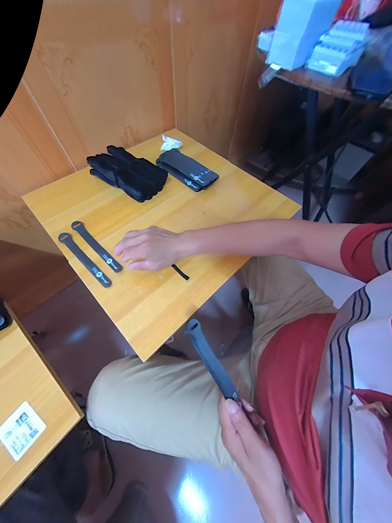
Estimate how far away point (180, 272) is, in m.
0.424
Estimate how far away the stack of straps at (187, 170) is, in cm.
58.1
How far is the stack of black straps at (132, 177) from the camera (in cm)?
54.0
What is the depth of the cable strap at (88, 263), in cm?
43.5
